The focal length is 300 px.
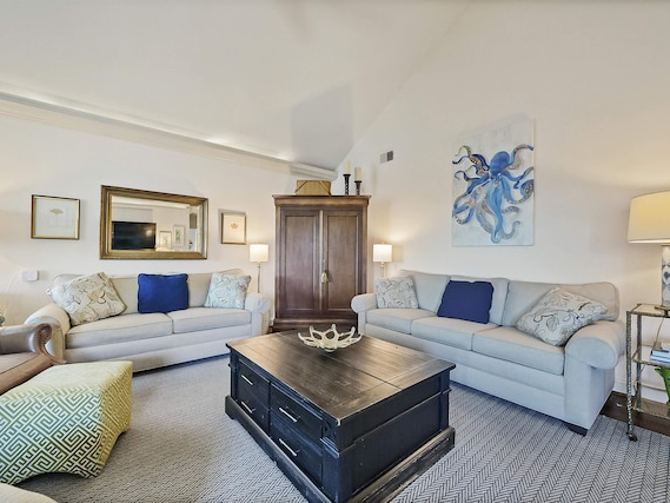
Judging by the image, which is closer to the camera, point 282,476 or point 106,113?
point 282,476

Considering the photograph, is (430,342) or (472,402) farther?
(430,342)

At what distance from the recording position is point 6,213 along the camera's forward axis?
2.90m

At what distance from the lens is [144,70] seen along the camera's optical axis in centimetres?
299

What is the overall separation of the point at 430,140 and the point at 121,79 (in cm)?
352

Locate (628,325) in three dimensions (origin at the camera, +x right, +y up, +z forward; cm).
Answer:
(195, -49, 198)

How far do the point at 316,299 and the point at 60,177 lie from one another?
313cm

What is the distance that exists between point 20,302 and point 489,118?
17.1 feet

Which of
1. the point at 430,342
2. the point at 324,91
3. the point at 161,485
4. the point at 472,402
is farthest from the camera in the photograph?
the point at 324,91

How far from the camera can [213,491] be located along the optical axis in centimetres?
143

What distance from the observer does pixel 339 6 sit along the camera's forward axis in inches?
119

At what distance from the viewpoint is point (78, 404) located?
1496mm

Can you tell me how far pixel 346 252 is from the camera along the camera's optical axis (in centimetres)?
413

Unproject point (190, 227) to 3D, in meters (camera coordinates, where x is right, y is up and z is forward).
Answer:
(-1.94, 0.32, 4.03)

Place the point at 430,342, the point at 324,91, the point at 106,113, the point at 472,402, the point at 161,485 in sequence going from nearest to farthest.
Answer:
the point at 161,485, the point at 472,402, the point at 430,342, the point at 106,113, the point at 324,91

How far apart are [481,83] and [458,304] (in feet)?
8.23

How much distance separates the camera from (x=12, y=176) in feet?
9.60

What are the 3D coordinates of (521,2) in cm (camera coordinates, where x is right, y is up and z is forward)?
(188, 250, 300)

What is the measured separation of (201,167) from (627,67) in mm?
4502

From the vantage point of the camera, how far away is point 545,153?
290 cm

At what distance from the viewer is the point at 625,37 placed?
2403 millimetres

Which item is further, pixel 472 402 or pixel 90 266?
pixel 90 266

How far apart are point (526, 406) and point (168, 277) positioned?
357 centimetres
